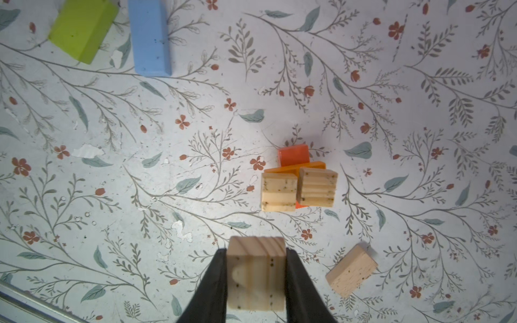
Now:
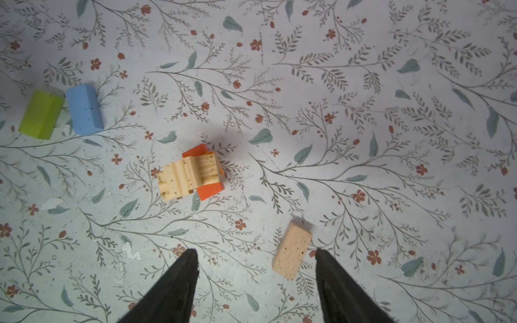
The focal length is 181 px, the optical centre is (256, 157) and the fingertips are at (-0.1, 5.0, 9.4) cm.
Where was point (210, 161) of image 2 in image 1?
[330, 181]
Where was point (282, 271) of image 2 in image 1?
[338, 289]
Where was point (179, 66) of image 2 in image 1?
[291, 22]
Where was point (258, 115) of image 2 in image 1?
[365, 124]
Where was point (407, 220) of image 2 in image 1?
[458, 270]
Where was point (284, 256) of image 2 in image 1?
[345, 278]
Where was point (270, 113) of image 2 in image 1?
[379, 127]
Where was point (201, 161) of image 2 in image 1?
[319, 178]
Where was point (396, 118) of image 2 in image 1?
[498, 175]
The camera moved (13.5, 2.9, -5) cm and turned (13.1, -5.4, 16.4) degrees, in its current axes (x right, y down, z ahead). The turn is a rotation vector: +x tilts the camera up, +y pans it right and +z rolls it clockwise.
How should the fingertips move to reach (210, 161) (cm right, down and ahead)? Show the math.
Same point in image 1: (330, 181)
Lens distortion: small
With the camera's turn undone = (330, 181) rotated by (-13.1, 5.4, -16.4) degrees = (365, 200)
Disparity in x = 365 - 210 = 155 px
Pixels from centre = 365 - 256 = 109 px
Depth = (focal length * move right - pixels from centre * move ahead) / disparity = (181 * 13.5 - 109 * (-5)) / 155 = (2443.5 - (-545)) / 155 = 2988.5 / 155 = 19.3 cm
Right of the camera = (x - centre x) * depth / focal length = (210 - 256) * 19.3 / 181 = -4.9 cm
Down from the camera = (y - centre y) * depth / focal length = (161 - 157) * 19.3 / 181 = 0.4 cm
From the fingertips = (right, down, depth) - fingertips = (-4.9, 0.4, 19.3) - (-0.1, 5.0, 9.4) = (-4.8, -4.6, 9.9) cm
Would the fingertips close on that exact spot? no
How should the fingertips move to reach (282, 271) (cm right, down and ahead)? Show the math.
Same point in image 1: (338, 289)
Lens distortion: small
With the camera's turn undone = (338, 289) rotated by (-13.1, 5.4, -16.4) degrees = (433, 335)
Disparity in x = 433 - 282 = 151 px
Pixels from centre = 433 - 256 = 177 px
Depth = (focal length * move right - pixels from centre * move ahead) / disparity = (181 * 13.5 - 177 * (-5)) / 151 = (2443.5 - (-885)) / 151 = 3328.5 / 151 = 22.0 cm
Right of the camera ~ 3.1 cm
Down from the camera ~ 13.0 cm
From the fingertips = (right, down, depth) - fingertips = (3.1, 13.0, 22.0) - (-0.1, 5.0, 9.4) = (3.2, 8.0, 12.6) cm
Would the fingertips close on that exact spot? no
